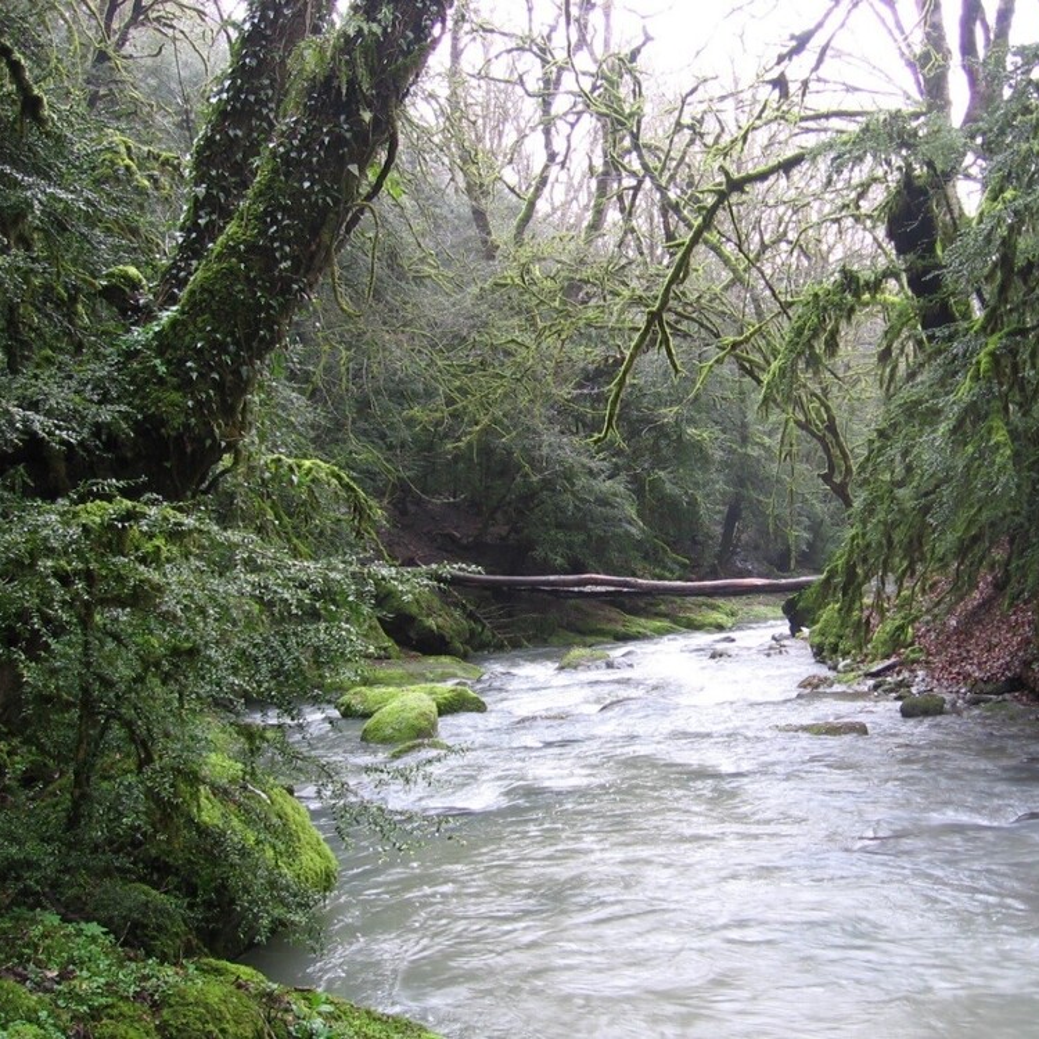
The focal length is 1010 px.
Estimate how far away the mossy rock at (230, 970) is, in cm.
323.8
